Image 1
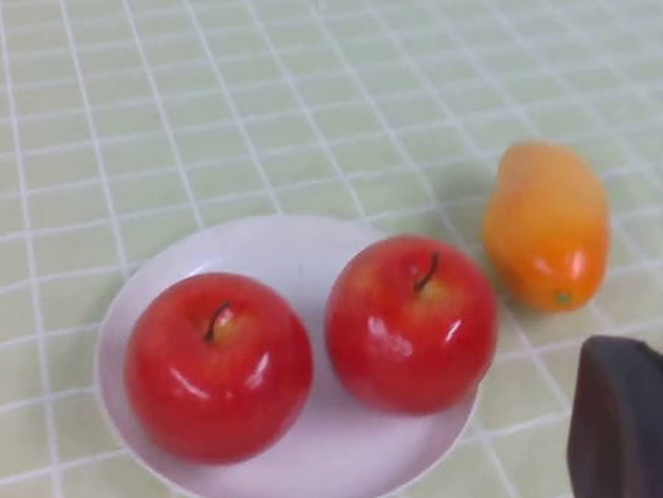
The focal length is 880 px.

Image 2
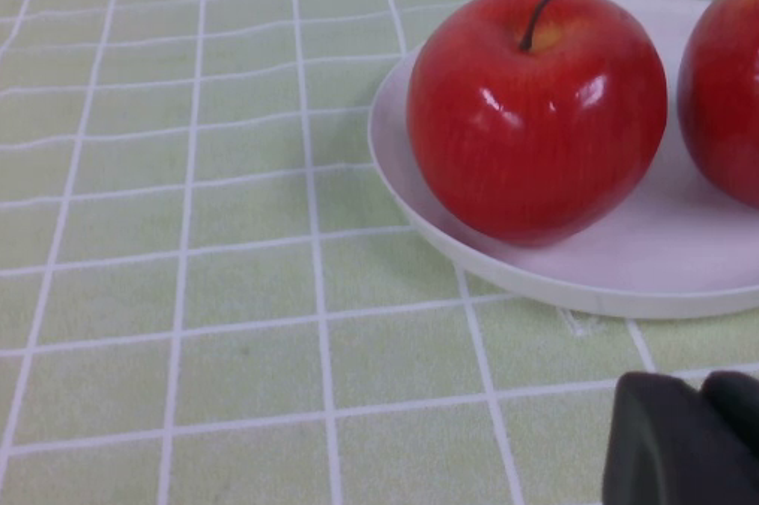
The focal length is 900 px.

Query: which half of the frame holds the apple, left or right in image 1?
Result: left
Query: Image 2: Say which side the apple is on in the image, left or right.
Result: right
